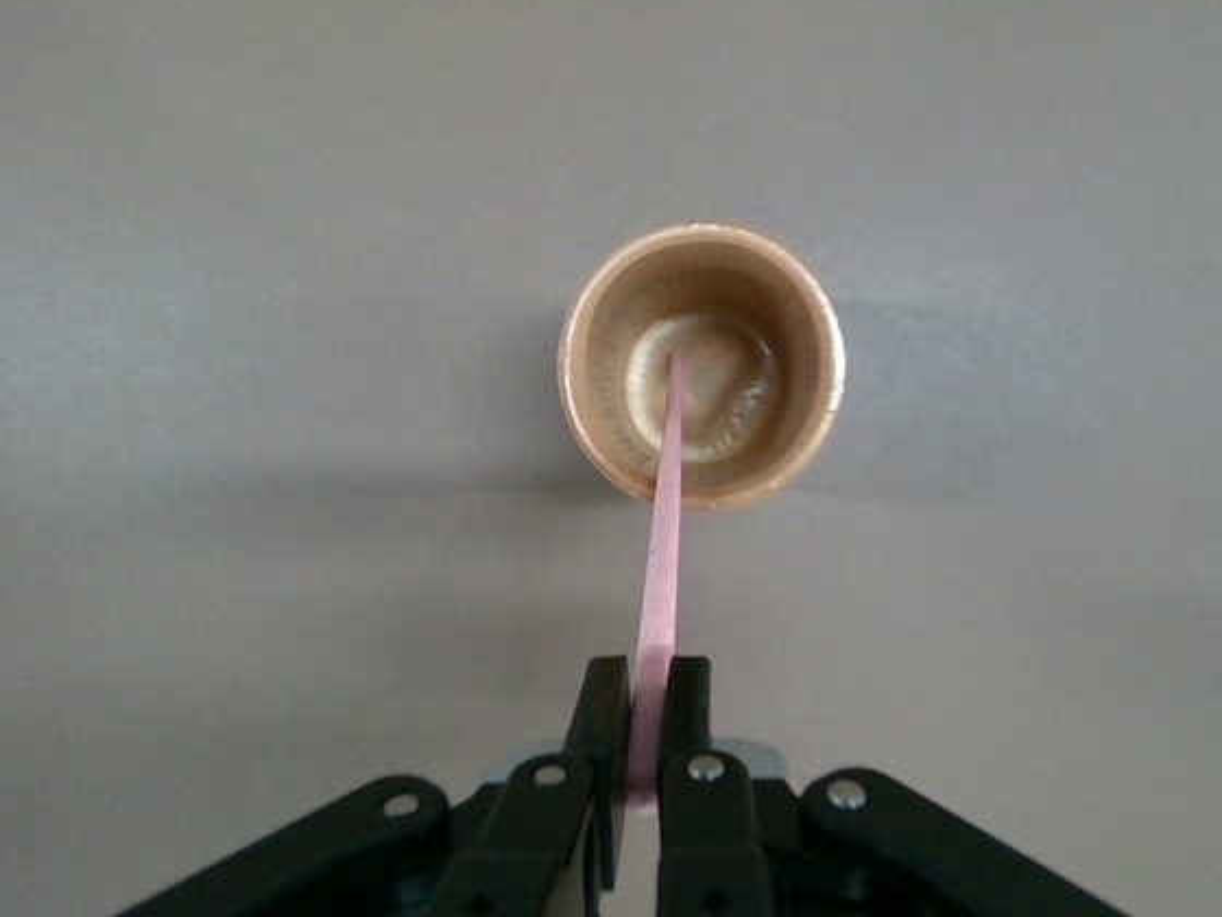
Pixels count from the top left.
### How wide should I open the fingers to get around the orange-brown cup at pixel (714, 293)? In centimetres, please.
about 8.0 cm

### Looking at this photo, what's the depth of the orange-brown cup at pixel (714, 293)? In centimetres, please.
about 27.5 cm

